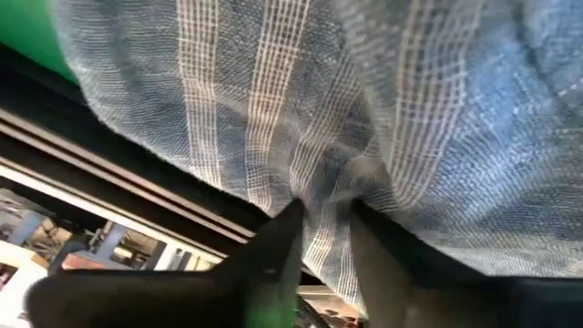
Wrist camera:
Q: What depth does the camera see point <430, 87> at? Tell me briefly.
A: Looks like 2.6 inches.
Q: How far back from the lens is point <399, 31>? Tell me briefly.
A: Estimated at 2.4 inches.
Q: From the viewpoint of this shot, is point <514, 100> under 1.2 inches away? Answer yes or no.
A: no
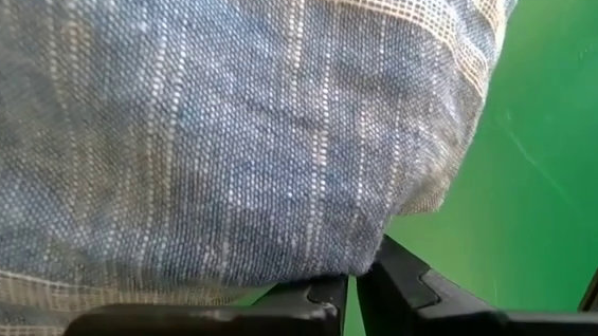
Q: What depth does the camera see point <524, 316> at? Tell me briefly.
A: Looks like 1.3 inches.
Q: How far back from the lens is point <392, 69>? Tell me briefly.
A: Estimated at 2.8 inches.
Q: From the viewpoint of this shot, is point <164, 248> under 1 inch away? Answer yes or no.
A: no
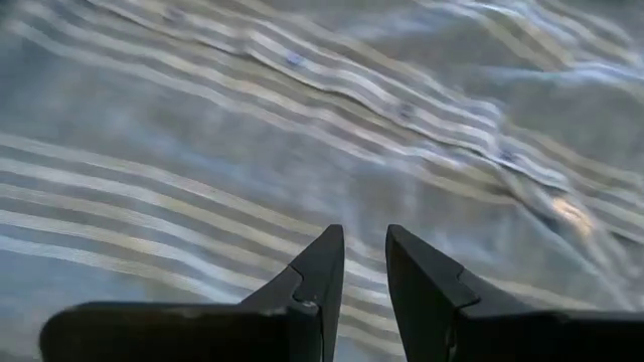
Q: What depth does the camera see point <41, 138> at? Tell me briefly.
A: Looks like 8.5 inches.
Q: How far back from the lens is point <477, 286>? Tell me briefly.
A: Estimated at 2.6 inches.
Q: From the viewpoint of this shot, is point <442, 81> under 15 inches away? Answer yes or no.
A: yes
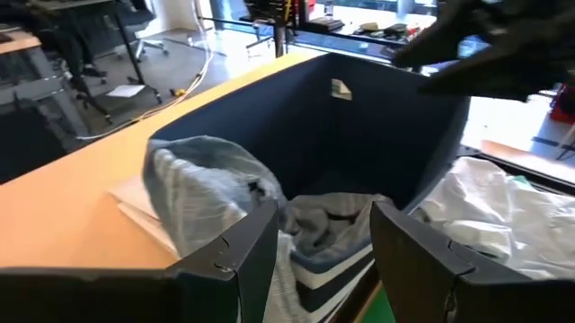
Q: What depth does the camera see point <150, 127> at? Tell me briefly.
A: Looks like 33.5 inches.
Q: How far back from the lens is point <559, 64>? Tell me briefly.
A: Estimated at 7.6 inches.
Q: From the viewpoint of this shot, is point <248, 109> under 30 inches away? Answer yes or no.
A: yes
